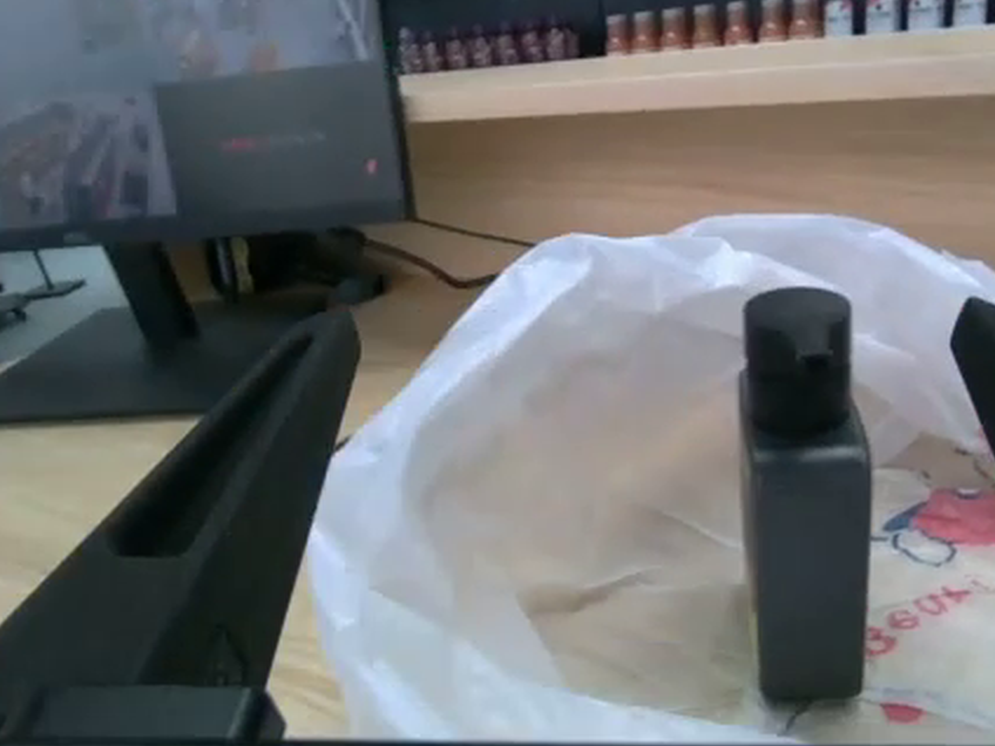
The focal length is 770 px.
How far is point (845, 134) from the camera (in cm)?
50.0
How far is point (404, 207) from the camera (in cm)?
50.9
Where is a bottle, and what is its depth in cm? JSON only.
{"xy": [806, 512], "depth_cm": 22.9}
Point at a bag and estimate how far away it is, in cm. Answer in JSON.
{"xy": [538, 500], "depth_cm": 31.1}
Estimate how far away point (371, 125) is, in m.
0.499
